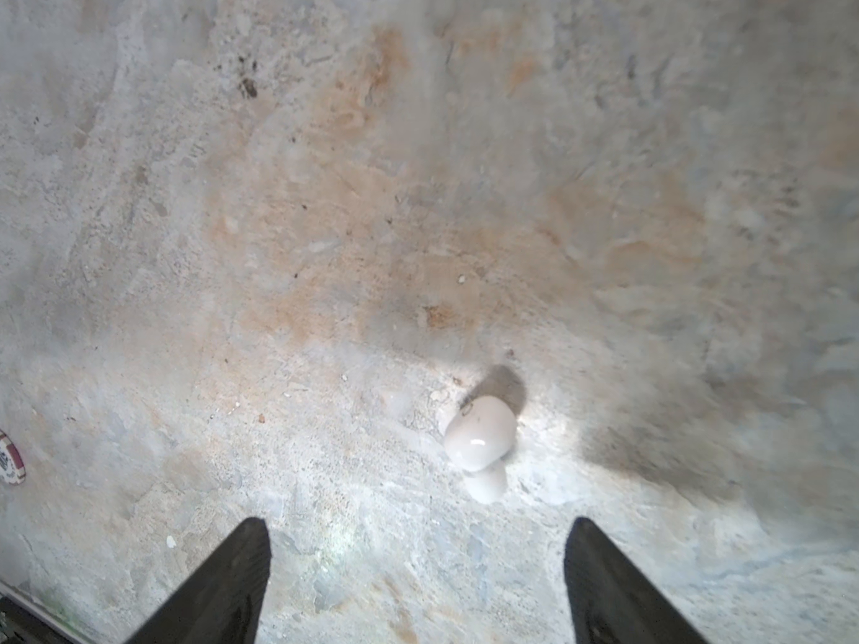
### What lateral correction lines the TCP up with the white earbud at pixel (479, 438)?
Seen from the wrist camera, the white earbud at pixel (479, 438) is offset from the fingertips by 2.1 cm to the right.

### What vertical jog, in the tool frame, puts the fingertips in line with the white earbud at pixel (479, 438)?
In the wrist view, the vertical jog that puts the tool tip in line with the white earbud at pixel (479, 438) is 0.5 cm up.

### How far ahead along the tool axis is the white earbud at pixel (479, 438) from the TCP?
The approach depth from the fingertips to the white earbud at pixel (479, 438) is about 2.5 cm.

